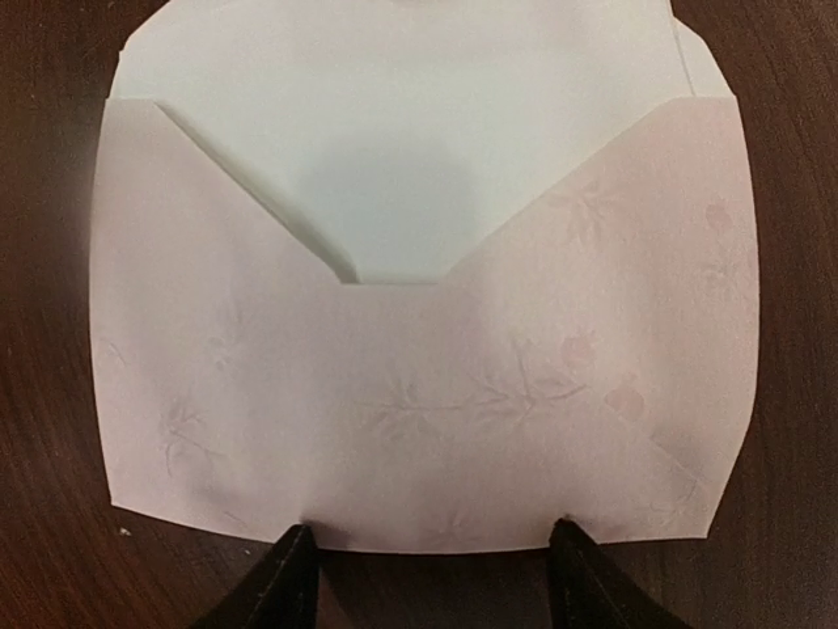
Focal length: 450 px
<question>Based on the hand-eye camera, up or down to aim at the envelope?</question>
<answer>Up.</answer>
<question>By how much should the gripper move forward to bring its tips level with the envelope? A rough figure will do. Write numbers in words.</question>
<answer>Two centimetres.</answer>
